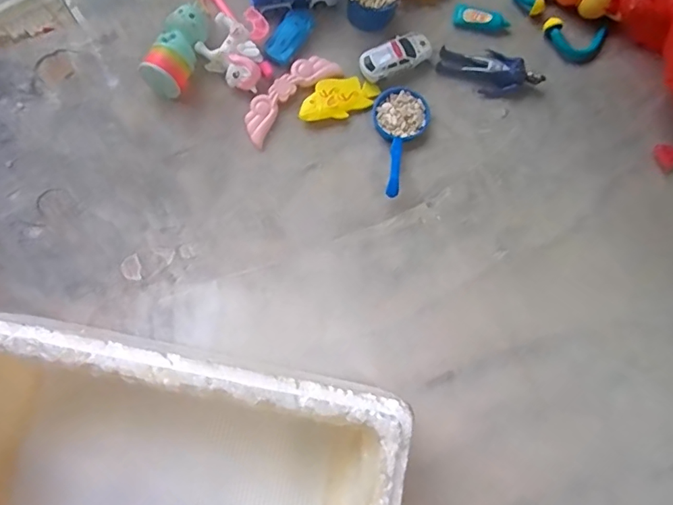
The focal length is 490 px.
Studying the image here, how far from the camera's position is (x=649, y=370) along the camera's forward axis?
1.818ft

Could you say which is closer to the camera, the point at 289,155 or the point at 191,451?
the point at 191,451

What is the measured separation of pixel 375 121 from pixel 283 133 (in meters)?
0.11

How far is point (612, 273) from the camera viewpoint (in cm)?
57.5

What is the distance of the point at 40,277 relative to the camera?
1.845 feet

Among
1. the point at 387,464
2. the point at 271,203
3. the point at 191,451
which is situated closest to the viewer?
the point at 387,464

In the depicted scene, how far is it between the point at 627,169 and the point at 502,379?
28.9cm

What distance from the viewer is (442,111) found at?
0.61 metres

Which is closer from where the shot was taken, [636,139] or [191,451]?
[191,451]

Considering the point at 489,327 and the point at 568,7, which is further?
the point at 568,7

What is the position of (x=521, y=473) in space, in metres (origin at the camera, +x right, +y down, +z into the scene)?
(0.195, 0.234, 0.536)

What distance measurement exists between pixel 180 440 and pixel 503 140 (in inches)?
20.00

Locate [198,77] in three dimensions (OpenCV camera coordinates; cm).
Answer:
(-17.4, -21.9, 60.6)

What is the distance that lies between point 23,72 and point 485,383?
672 millimetres

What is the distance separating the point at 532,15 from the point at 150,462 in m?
0.68

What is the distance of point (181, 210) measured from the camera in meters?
0.58

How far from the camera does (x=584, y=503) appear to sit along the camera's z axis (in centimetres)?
52.8

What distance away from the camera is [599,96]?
61.3cm

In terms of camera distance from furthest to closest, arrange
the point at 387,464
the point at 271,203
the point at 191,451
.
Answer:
the point at 271,203, the point at 191,451, the point at 387,464

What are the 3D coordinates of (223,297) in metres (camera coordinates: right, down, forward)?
(-0.130, 0.052, 0.560)

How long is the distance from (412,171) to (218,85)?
0.863 ft

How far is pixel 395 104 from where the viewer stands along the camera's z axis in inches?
23.44

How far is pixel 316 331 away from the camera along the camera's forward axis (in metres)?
0.56
